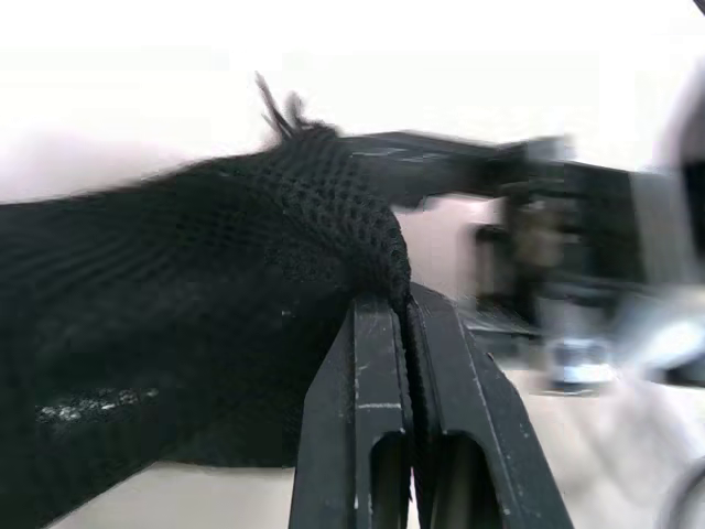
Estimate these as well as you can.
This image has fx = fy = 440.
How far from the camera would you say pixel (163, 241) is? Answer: Close to 0.101m.
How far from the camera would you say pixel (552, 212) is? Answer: Close to 0.107m.
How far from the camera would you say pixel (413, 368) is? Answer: Close to 0.065m.
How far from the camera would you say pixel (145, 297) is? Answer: Close to 0.097m.
